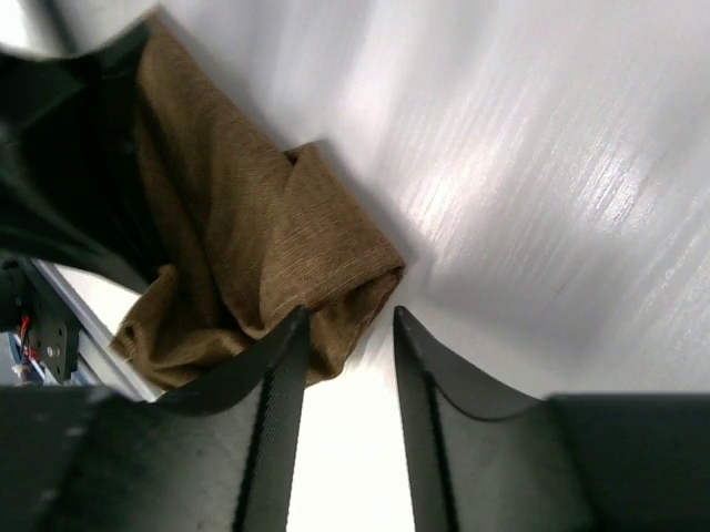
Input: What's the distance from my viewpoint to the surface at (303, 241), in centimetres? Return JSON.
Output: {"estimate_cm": 14.6}
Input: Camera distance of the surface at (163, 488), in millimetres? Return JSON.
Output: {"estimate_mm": 48}
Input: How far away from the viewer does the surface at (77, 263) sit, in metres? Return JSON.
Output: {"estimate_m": 0.169}
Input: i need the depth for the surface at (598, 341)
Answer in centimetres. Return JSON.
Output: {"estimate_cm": 12.1}
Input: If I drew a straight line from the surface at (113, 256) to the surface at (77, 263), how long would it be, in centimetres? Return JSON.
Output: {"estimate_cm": 2.6}
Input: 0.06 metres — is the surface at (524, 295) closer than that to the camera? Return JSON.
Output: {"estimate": false}
